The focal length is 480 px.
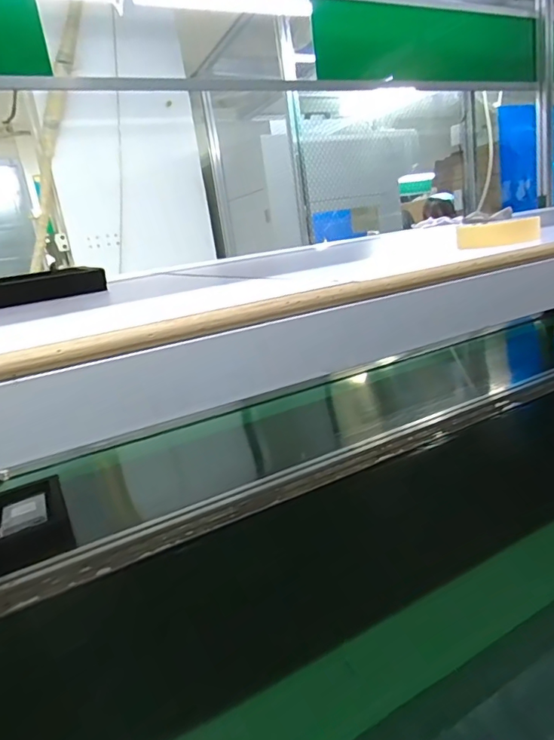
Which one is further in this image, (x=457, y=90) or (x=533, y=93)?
(x=457, y=90)

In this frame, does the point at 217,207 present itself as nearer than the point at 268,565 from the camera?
No

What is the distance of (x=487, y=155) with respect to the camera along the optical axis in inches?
74.92

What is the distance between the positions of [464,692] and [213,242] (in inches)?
92.70

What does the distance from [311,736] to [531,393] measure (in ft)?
3.176

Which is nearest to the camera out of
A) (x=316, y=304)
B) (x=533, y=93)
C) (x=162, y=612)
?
(x=316, y=304)

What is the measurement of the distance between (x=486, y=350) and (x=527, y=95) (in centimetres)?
108.7

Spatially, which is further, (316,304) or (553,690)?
(553,690)

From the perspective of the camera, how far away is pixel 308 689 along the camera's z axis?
0.533 metres

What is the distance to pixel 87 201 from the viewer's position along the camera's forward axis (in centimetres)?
237.5

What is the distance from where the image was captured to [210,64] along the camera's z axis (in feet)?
7.664

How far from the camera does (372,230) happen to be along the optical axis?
2.624 metres

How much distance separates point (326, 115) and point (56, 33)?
126.9 centimetres

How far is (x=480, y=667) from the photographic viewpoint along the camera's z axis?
51.1cm

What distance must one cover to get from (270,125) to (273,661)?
6.627ft

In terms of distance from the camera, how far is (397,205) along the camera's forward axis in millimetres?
2335

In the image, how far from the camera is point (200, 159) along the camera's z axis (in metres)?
2.515

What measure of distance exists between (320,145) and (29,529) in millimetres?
2324

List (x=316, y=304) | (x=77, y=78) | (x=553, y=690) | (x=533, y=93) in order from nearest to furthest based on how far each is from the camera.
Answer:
(x=316, y=304) → (x=553, y=690) → (x=533, y=93) → (x=77, y=78)

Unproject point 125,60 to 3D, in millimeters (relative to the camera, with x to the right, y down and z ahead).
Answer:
(-728, -1491, 2276)

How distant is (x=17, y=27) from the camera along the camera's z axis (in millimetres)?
1010

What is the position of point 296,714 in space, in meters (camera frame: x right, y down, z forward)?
(0.021, 0.364, 0.528)

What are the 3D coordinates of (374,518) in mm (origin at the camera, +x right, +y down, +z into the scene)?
(178, 267, 879)
